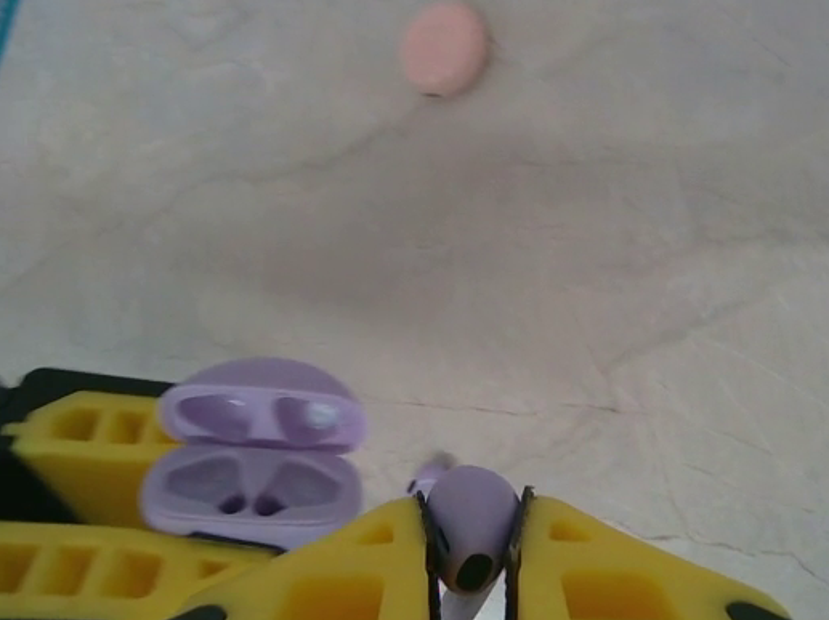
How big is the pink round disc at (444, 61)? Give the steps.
True size ~ 4.9 cm
Edges: (444, 2), (444, 95)
Size in pixels = 95 - 2 = 93 px
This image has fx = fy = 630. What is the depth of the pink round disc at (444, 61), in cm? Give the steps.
Depth = focal length * true size / size in pixels = 630 * 4.9 / 93 = 33.2 cm
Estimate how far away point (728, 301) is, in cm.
25.6
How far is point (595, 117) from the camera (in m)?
0.30
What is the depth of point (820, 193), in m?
0.25
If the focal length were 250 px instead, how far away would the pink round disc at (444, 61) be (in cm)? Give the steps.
Depth = focal length * true size / size in pixels = 250 * 4.9 / 93 = 13.2 cm
